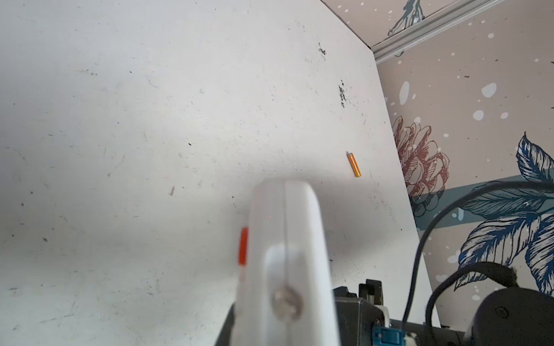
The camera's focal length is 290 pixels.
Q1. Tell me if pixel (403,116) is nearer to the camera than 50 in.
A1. yes

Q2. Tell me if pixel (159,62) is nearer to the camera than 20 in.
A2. yes

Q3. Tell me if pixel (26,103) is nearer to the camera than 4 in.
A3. no

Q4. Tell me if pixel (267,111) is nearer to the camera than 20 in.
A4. yes

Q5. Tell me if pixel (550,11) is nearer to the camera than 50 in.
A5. yes

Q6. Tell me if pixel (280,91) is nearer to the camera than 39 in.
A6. yes

